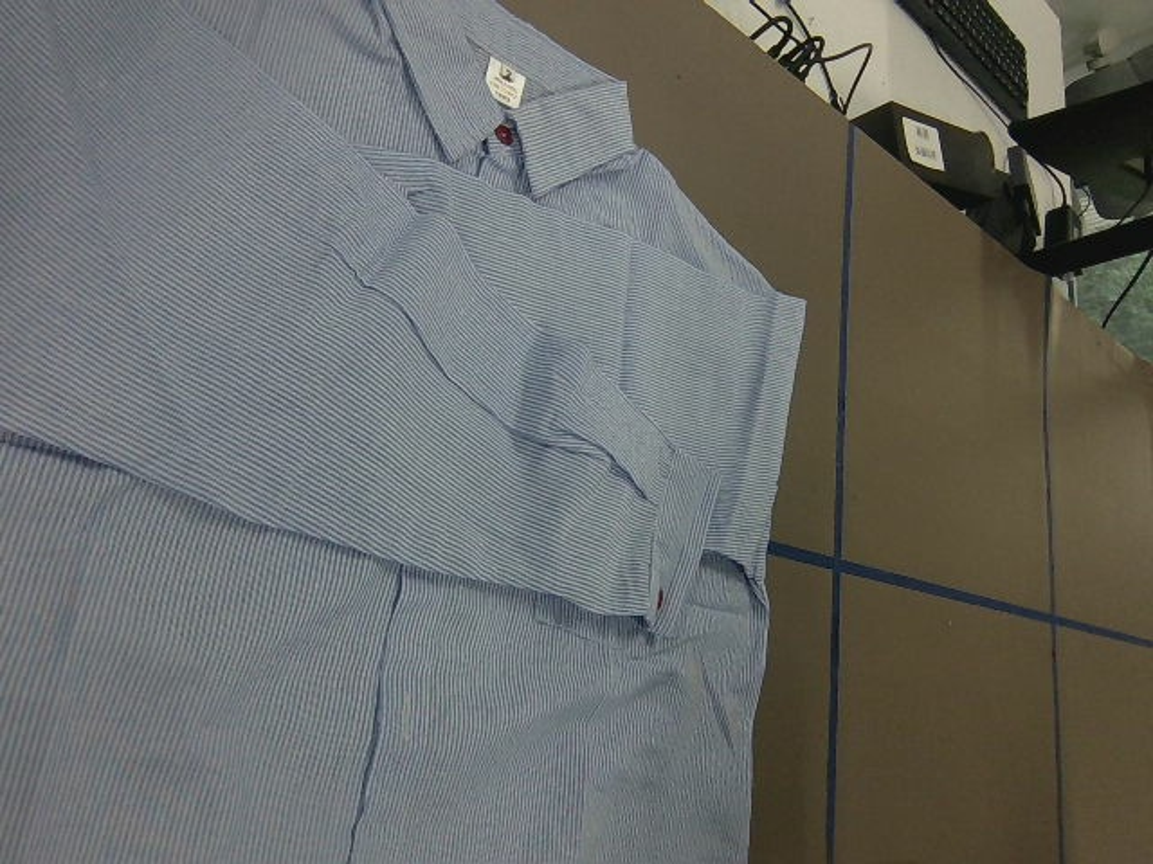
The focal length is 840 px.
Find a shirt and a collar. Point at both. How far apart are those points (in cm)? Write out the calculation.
Shirt: at (337, 702), depth ≈ 38.3 cm
Collar: at (573, 121), depth ≈ 52.2 cm
Offset across the image ≈ 33.6 cm
Depth offset = 52.2 - 38.3 = 13.9 cm
Distance = √(offset across the image² + depth offset²) = √(33.6² + 13.9²) = 36.4 cm
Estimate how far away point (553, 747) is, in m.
0.46
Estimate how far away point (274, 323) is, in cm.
38.4
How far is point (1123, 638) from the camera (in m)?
1.03
